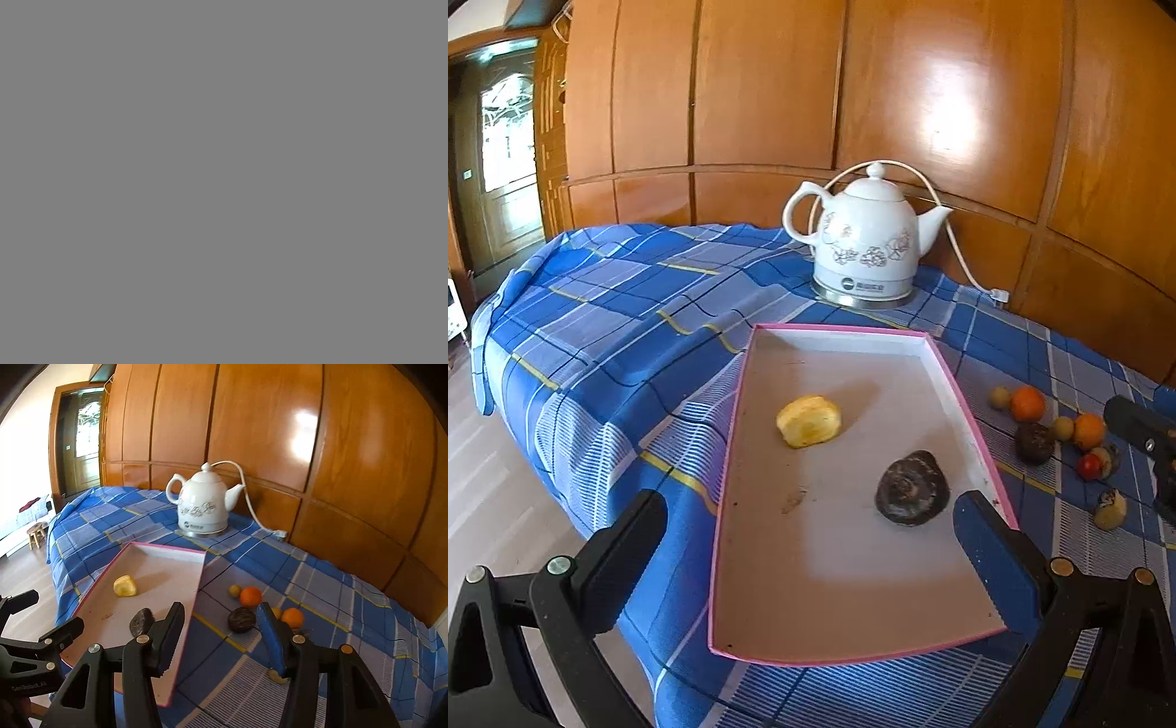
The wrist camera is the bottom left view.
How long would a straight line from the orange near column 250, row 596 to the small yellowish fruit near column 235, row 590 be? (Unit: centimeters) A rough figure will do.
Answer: 3 centimetres
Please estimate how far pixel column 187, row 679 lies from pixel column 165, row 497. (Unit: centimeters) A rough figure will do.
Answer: 73 centimetres
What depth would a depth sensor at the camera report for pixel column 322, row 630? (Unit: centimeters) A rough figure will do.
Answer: 27 centimetres
